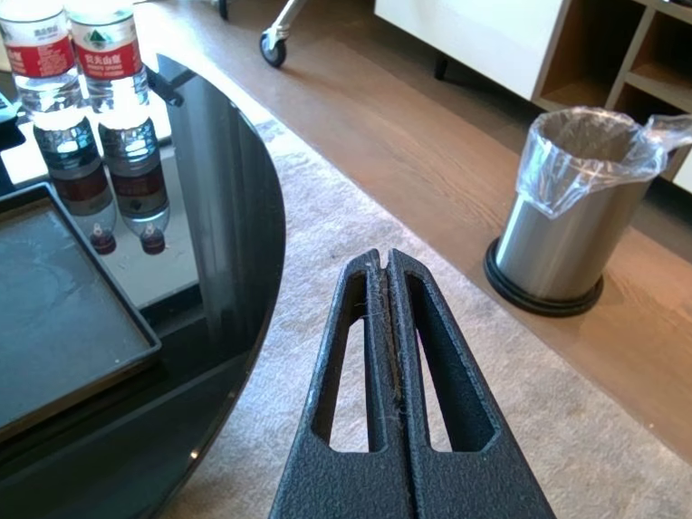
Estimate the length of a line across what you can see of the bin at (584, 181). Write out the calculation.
Physical span ≈ 37.3 cm
Edge pixels: (507, 299), (627, 116)
Span in the image = √((627 - 507)² + (299 - 116)²) = 219 px
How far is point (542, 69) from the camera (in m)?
1.374
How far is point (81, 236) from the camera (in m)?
0.511
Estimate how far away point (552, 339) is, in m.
1.067
